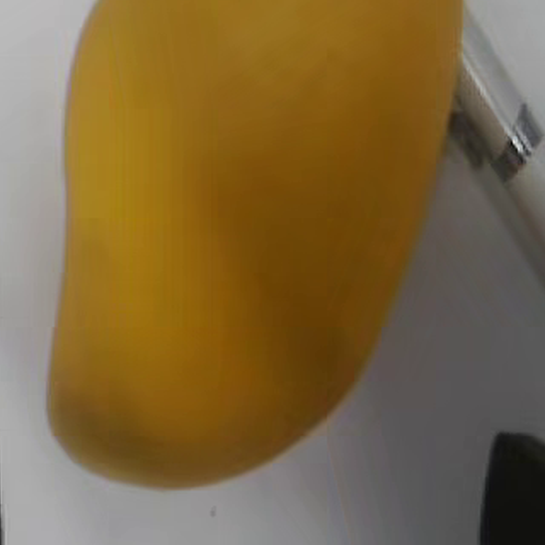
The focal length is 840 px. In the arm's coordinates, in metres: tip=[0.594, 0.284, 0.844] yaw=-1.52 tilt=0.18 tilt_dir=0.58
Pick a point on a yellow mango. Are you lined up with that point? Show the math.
Yellow mango: pixel (264, 70)
Spot straight below the gripper: (242, 437)
Gap right in the picture ≈ 0.003 m
Gap up in the picture ≈ 0.059 m
Picture right, in the arm's axes = (cos(yaw), sin(yaw)) = (cos(-1.52), sin(-1.52)) = (0.051, -0.999)
Picture up, in the arm's axes = (-sin(yaw), cos(yaw)) = (0.999, 0.051)
Move = gap right · picture right + gap up · picture up = 0.003 · (0.051, -0.999) + 0.059 · (0.999, 0.051) = (0.059, 0.000) m
Goal = tip + move = (0.594, 0.284) + (0.059, 0.000) = (0.653, 0.284) m
Distance to move = √(0.059² + 0.000²) = 0.059 m
Lined up (within 0.02 m)? 0.059 ≥ 0.02, so no
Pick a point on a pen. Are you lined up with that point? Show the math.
Pen: pixel (496, 128)
Spot straight below the gripper: (242, 437)
Gap right in the picture ≈ 0.047 m
Gap up in the picture ≈ 0.050 m
Picture right, in the arm's axes = (cos(yaw), sin(yaw)) = (cos(-1.52), sin(-1.52)) = (0.051, -0.999)
Picture up, in the arm's axes = (-sin(yaw), cos(yaw)) = (0.999, 0.051)
Move = gap right · picture right + gap up · picture up = 0.047 · (0.051, -0.999) + 0.050 · (0.999, 0.051) = (0.052, -0.044) m
Goal = tip + move = (0.594, 0.284) + (0.052, -0.044) = (0.646, 0.240) m
Distance to move = √(0.052² + (-0.044)²) = 0.068 m
Lined up (within 0.02 m)? 0.068 ≥ 0.02, so no
